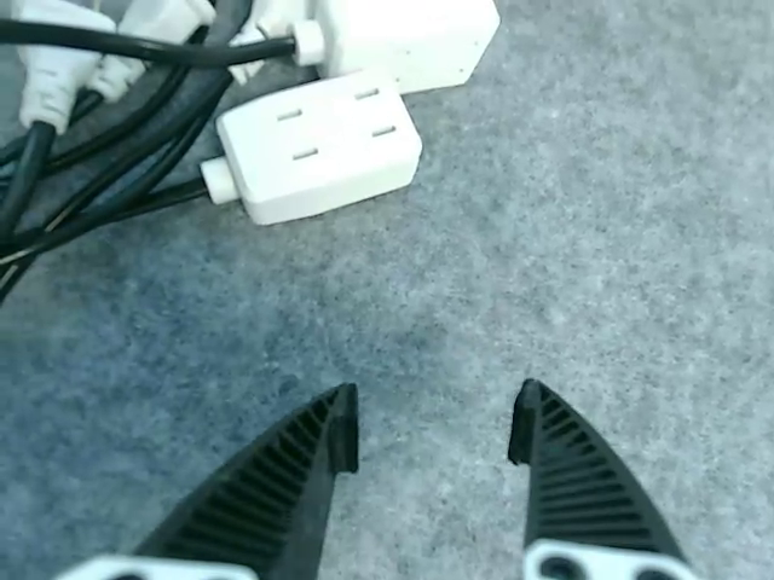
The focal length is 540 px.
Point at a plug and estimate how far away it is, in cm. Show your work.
Location: (323, 145)
Opposite edges: (206, 182), (410, 117)
Size in pixels = √((410 - 206)² + (182 - 117)²) = 214 px
Real size ≈ 5.7 cm
Depth = focal length · real size / size in pixels = 540 · 5.7 / 214 = 14.4 cm
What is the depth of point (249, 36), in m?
0.150
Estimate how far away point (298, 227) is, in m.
0.155
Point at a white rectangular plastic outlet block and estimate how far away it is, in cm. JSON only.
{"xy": [428, 42], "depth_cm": 15.6}
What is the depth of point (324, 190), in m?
0.143
